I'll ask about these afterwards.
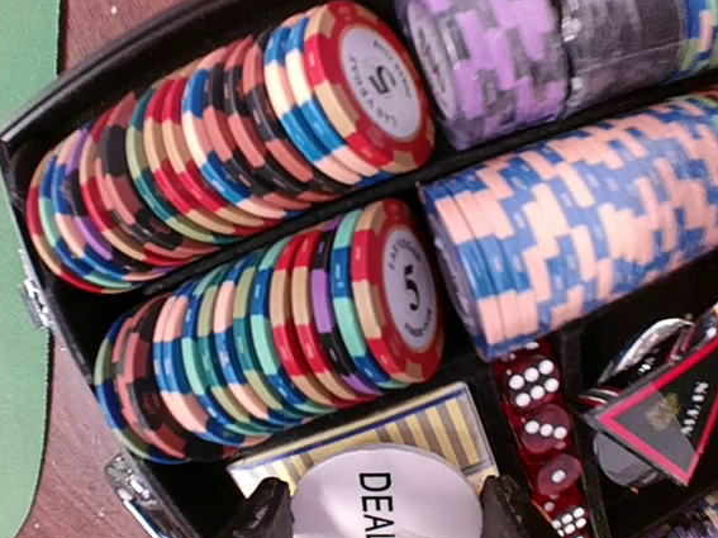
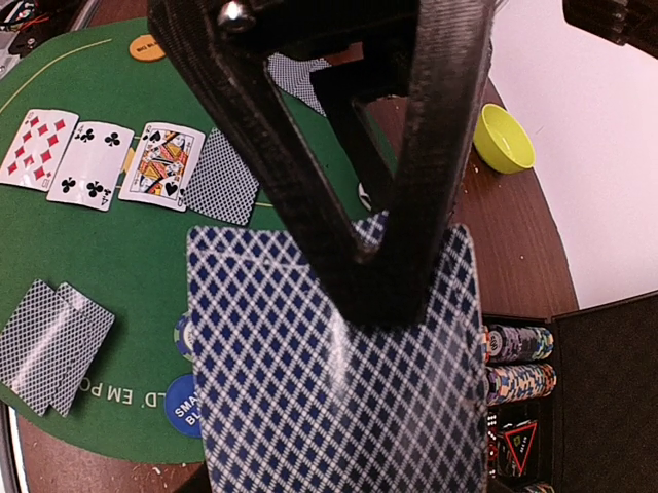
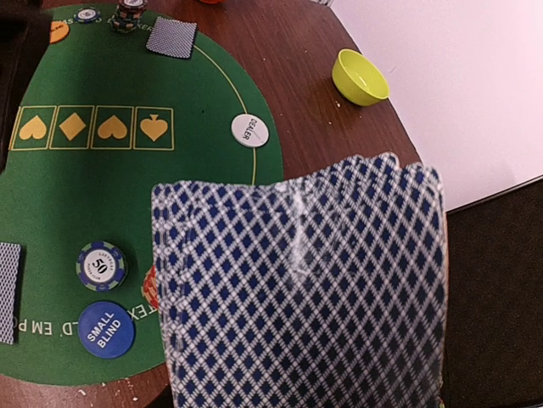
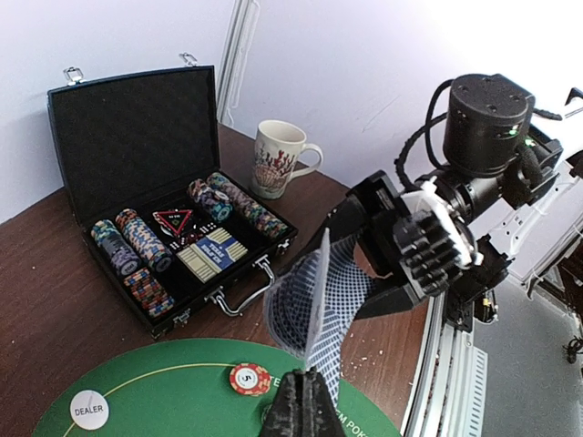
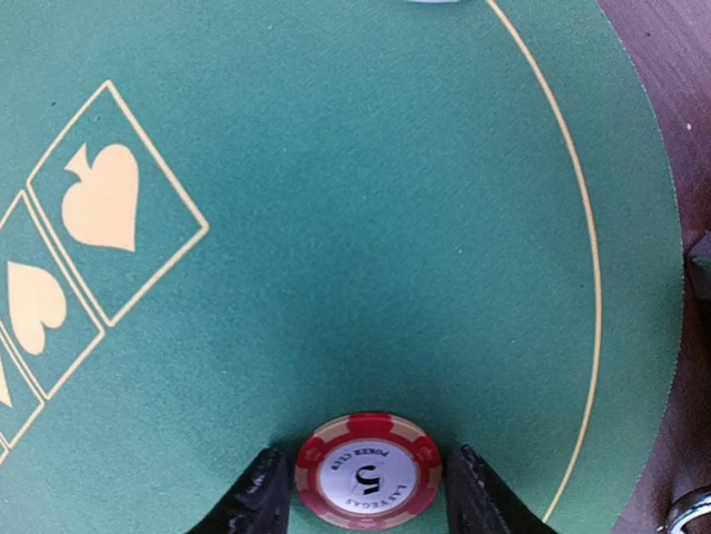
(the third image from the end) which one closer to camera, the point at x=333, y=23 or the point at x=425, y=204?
The point at x=425, y=204, I think.
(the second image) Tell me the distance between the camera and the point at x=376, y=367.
It's 0.063m away.
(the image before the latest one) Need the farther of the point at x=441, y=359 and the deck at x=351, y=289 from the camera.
My answer is the point at x=441, y=359.
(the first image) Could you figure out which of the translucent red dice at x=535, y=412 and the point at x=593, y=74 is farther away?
Probably the translucent red dice at x=535, y=412.
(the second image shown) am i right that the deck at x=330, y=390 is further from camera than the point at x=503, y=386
no
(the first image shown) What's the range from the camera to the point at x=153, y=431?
Roughly 0.076m.
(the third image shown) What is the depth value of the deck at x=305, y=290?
About 0.061m.
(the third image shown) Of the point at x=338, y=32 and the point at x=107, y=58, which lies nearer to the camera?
The point at x=107, y=58, by the look of it.
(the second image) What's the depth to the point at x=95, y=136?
0.254m from the camera.
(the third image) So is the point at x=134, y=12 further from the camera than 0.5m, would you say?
no
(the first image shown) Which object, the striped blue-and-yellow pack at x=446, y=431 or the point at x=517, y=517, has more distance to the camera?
I'd go with the striped blue-and-yellow pack at x=446, y=431.
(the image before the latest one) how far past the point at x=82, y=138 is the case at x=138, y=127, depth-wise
My estimate is 0.074m.
